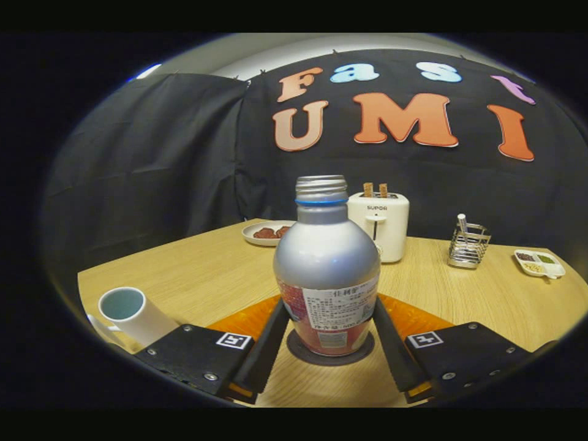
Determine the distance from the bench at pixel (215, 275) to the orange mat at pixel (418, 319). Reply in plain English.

About 41.6 cm.

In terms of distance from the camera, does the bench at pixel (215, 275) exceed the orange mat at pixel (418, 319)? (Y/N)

Y

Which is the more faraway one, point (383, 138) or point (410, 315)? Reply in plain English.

I think point (383, 138).

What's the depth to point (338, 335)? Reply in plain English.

11.2 cm, roughly.

